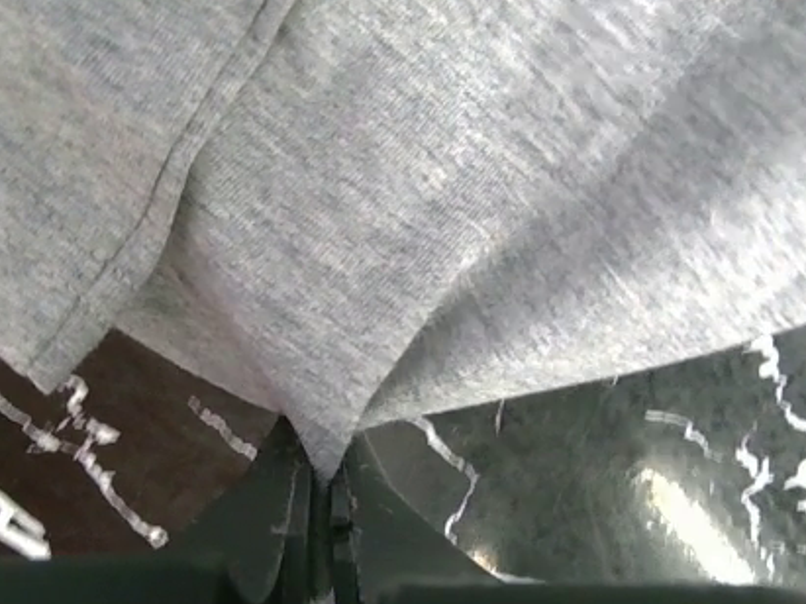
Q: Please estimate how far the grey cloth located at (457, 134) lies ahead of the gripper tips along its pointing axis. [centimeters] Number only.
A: 2.0
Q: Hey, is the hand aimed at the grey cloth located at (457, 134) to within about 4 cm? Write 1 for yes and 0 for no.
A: 0
